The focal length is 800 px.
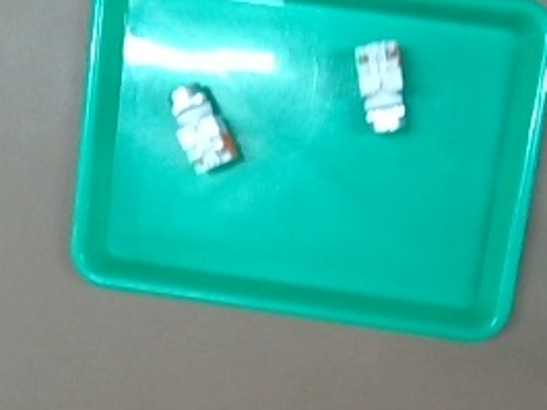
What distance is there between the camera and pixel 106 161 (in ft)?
2.06

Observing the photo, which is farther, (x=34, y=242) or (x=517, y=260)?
(x=34, y=242)

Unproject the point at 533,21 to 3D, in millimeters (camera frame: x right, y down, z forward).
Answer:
(185, -130, 567)

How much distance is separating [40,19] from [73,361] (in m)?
0.27

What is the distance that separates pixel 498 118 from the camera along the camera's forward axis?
59.6 centimetres

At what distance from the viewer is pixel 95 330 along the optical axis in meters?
0.65

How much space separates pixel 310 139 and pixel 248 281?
0.12 meters

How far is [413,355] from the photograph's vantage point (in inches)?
24.53

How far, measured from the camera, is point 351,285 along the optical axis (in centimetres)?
62.2

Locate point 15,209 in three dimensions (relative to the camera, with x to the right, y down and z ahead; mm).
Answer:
(-206, 4, 646)

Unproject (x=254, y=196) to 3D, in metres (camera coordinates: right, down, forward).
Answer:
(-0.014, -0.006, 0.624)

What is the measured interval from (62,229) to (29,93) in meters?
0.11

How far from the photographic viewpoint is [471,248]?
607 mm

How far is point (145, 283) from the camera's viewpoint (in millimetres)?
619

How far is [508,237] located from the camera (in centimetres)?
58.1

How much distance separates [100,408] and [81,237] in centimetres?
14.7

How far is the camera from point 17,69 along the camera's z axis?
0.63 meters

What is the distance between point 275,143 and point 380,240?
0.361 feet

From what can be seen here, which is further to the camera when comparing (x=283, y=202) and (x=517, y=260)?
(x=283, y=202)

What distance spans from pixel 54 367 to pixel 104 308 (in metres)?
0.07
